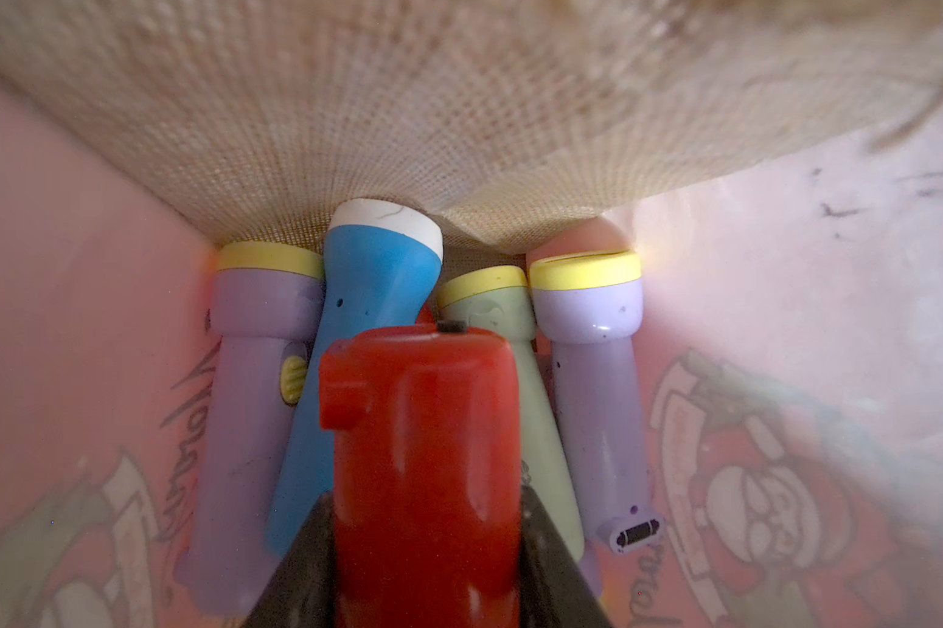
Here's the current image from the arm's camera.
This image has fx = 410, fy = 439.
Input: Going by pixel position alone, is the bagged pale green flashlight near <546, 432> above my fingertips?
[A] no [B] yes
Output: B
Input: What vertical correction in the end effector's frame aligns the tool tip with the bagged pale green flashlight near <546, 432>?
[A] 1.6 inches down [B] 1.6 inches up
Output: A
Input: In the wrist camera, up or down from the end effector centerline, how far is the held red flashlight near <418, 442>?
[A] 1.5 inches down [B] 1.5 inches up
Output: B
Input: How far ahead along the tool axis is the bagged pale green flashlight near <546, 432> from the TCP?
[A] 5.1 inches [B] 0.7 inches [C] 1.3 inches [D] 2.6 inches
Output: D
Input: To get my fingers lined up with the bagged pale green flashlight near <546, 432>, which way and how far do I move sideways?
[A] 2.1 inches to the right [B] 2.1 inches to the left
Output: A
